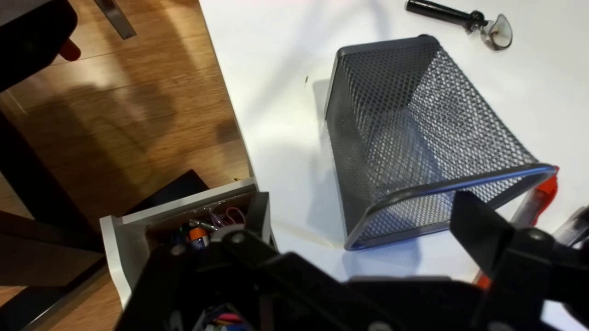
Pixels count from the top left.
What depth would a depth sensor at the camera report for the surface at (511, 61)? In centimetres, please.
30.4
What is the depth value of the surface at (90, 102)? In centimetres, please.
106.2
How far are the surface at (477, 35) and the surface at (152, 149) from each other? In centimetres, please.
95.5
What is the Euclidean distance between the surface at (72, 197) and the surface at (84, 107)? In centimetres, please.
28.5
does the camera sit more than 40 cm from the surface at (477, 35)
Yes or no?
no
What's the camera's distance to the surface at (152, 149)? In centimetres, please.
103.9
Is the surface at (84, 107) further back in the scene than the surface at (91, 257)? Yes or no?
yes
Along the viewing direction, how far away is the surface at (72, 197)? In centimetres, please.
98.1
